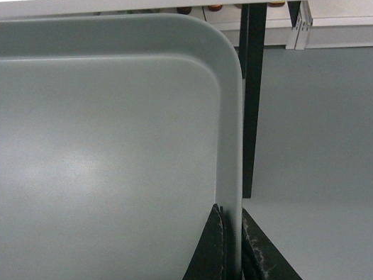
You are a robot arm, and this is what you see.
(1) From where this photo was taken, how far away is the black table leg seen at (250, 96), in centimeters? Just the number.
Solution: 69.3
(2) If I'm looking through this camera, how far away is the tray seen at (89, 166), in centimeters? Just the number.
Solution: 11.7
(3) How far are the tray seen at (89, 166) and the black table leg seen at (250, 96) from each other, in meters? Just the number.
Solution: 0.621
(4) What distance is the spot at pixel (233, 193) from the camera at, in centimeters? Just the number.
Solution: 8.7
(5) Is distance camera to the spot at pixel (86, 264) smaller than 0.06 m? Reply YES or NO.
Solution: NO
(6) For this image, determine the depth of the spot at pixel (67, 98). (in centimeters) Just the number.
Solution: 13.3
